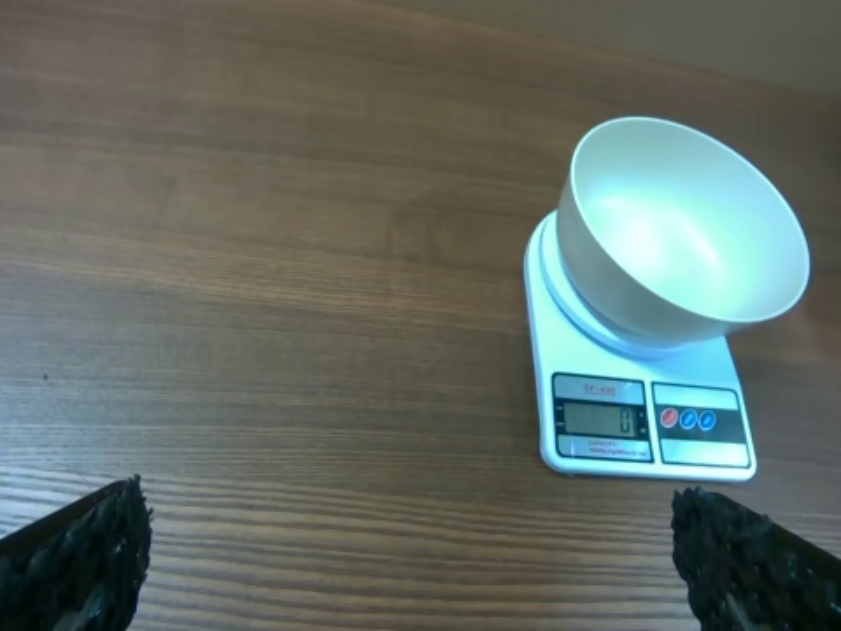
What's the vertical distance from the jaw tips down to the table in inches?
9.4 inches
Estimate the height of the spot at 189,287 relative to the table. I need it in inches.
0.0 inches
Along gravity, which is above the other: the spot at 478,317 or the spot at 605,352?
the spot at 605,352
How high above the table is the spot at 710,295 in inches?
1.8 inches
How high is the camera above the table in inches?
13.2 inches
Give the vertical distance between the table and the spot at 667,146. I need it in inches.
3.6 inches
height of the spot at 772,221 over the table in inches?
3.6 inches
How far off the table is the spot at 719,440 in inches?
0.7 inches
